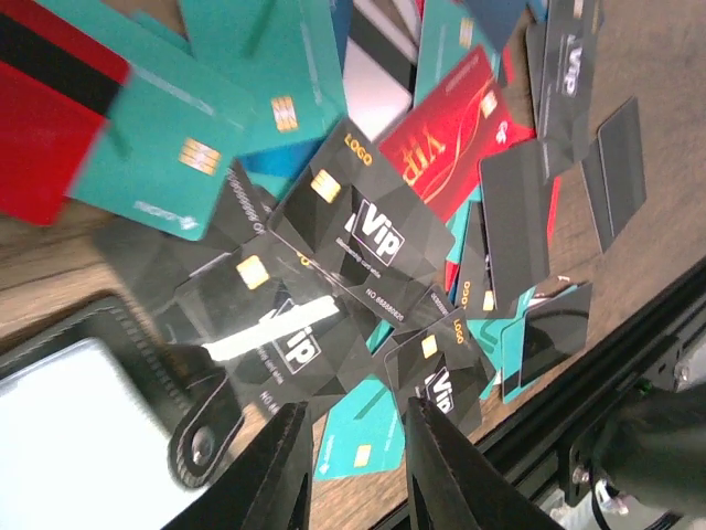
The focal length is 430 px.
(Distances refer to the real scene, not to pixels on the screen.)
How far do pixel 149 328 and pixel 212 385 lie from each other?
30mm

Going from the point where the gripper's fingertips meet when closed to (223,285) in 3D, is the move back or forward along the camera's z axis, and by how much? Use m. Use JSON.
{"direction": "forward", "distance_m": 0.060}

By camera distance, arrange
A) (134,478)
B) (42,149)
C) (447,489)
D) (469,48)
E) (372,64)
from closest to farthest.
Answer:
(447,489) < (42,149) < (134,478) < (372,64) < (469,48)

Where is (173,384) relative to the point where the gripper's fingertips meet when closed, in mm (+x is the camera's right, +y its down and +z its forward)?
(-65, 6, 55)

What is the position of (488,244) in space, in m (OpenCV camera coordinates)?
(0.070, -0.013, 0.233)

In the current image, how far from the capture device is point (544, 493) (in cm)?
33.4

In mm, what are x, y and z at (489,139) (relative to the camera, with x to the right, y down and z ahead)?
(67, -66, 219)

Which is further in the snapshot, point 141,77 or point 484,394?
point 484,394

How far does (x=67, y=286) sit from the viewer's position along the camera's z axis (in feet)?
0.425

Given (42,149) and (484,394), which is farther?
(484,394)

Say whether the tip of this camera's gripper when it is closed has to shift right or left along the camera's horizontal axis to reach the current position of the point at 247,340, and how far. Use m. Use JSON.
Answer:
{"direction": "left", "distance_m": 0.043}

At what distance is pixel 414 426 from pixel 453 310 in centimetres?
14.7

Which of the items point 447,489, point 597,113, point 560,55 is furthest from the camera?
point 597,113

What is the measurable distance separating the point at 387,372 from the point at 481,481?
0.500 feet

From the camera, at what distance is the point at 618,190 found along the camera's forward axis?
31.3 cm

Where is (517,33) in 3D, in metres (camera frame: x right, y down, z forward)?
(0.083, -0.121, 0.221)

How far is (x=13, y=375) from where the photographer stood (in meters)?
0.121

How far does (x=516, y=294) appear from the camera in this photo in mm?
255

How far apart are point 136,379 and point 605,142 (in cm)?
30.8

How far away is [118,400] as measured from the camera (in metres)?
0.133

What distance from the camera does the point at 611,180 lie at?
0.305 metres

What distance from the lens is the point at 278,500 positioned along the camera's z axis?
0.066 metres

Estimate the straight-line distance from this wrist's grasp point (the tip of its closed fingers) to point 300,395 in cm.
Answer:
9.5

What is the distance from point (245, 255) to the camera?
15.8cm

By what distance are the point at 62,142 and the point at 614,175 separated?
0.328 meters

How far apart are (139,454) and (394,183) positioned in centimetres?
13.9

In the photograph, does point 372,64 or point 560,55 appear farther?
point 560,55
